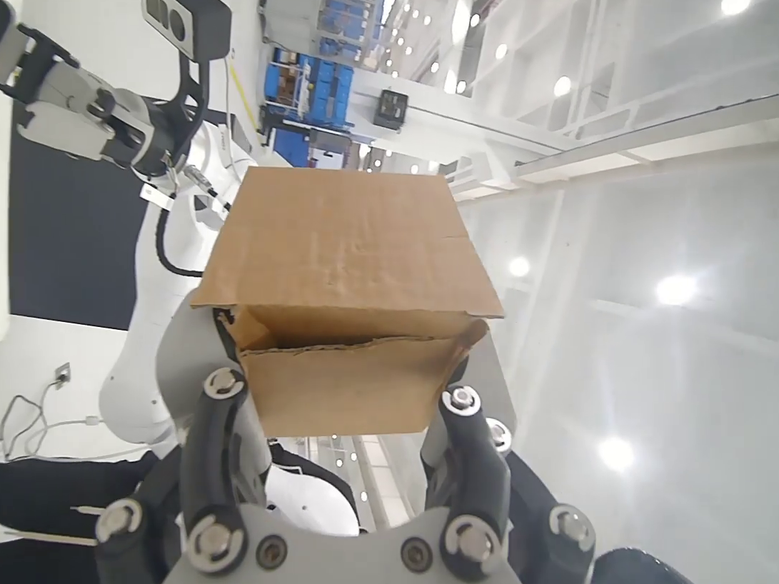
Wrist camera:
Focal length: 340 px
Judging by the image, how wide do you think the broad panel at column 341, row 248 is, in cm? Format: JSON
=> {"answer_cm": 8.7}
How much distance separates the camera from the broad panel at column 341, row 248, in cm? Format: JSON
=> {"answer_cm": 10.8}
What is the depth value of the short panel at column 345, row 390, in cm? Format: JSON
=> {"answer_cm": 11.6}
